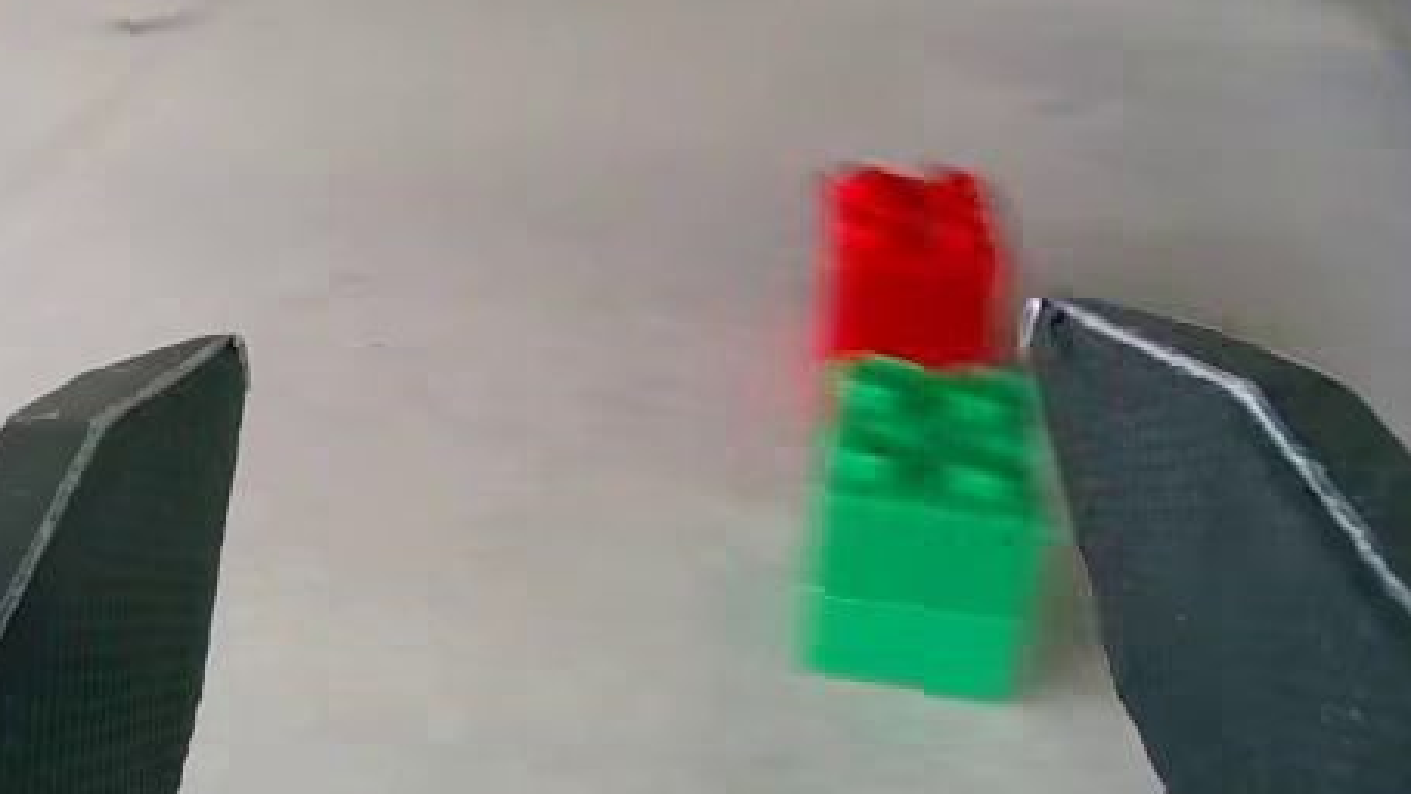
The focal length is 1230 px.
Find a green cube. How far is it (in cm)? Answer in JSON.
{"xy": [916, 593], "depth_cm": 17.9}
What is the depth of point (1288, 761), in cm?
6.7
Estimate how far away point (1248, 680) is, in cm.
7.1
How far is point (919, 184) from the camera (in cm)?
22.9
